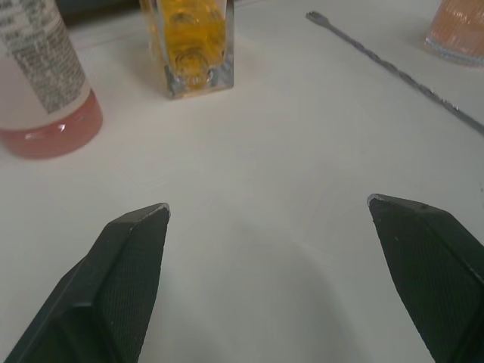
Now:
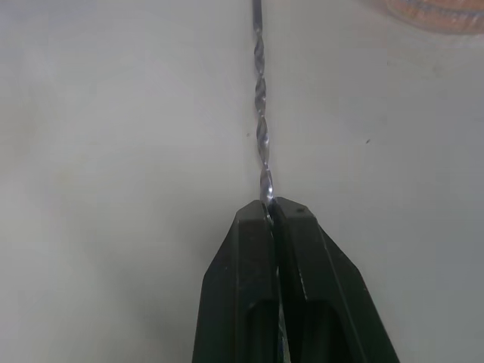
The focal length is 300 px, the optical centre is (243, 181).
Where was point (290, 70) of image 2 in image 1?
[395, 54]
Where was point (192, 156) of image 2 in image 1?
[354, 75]
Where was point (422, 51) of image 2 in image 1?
[456, 57]
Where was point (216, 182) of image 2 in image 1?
[369, 84]
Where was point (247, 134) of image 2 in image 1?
[380, 71]
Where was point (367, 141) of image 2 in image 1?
[437, 80]
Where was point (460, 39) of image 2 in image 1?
[473, 56]
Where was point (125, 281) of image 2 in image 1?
[335, 108]
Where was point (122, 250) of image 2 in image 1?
[328, 100]
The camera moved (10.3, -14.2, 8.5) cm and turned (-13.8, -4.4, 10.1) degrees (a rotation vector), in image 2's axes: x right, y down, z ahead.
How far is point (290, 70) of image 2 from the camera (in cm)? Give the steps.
Match in image 1: (395, 54)
Lens distortion: small
Corrected for the turn = (395, 54) rotated by (13.8, 4.4, -10.1) degrees = (416, -86)
Parallax in y = -86 − 70 = -156 px
Pixels from centre = -86 − 181 = -267 px
Depth = (focal length × move down − pixels from centre × move ahead) ÷ parallax = (300 × (-14.2) − (-267) × 8.5) ÷ (-156) = (-4260 − (-2269.5)) ÷ (-156) = -1990.5 ÷ (-156) = 12.8 cm
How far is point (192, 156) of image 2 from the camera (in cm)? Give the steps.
Match in image 1: (354, 75)
Lens distortion: small
Corrected for the turn = (354, 75) rotated by (13.8, 4.4, -10.1) degrees = (367, -45)
Parallax in y = -45 − 156 = -201 px
Pixels from centre = -45 − 181 = -226 px
Depth = (focal length × move down − pixels from centre × move ahead) ÷ parallax = (300 × (-14.2) − (-226) × 8.5) ÷ (-201) = (-4260 − (-1921)) ÷ (-201) = -2339 ÷ (-201) = 11.6 cm
